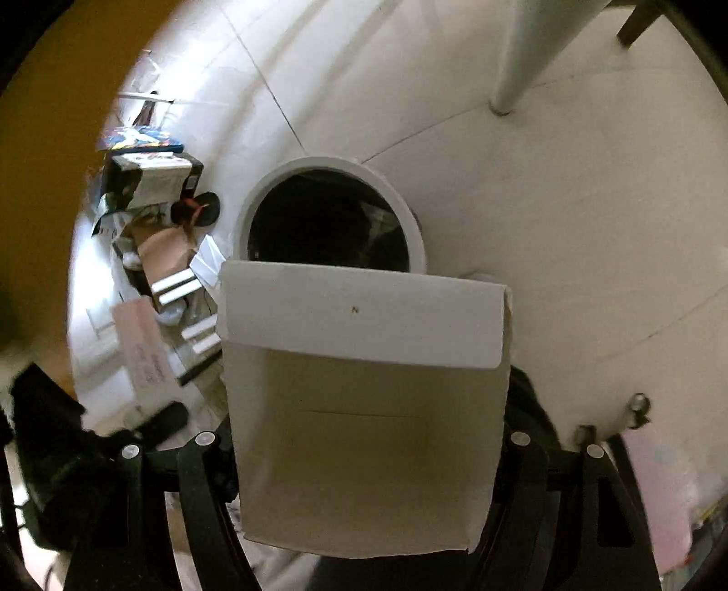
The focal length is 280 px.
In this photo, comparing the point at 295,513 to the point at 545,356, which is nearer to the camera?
the point at 295,513

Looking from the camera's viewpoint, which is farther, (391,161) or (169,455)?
(391,161)

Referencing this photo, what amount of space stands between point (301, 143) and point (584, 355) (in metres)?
0.77

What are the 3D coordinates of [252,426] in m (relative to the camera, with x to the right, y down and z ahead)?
(-0.031, 0.034, 0.072)

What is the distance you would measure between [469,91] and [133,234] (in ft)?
3.04

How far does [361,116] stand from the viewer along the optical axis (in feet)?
1.50

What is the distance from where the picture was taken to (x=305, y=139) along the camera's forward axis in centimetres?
51.2

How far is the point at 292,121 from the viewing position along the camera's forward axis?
0.50 metres

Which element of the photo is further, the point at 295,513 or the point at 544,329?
the point at 544,329

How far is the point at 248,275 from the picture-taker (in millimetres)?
62

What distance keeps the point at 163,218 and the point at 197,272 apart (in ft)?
0.80

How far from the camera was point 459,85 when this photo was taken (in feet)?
1.23

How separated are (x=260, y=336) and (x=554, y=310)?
579 millimetres

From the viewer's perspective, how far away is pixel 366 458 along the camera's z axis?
7.3cm

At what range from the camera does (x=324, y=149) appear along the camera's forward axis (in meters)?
0.51

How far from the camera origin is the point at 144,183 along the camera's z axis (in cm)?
49.7

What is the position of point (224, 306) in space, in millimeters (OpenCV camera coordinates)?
(-33, -1, 63)

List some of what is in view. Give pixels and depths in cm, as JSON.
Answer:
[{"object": "open white carton", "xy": [364, 387], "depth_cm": 7.1}]
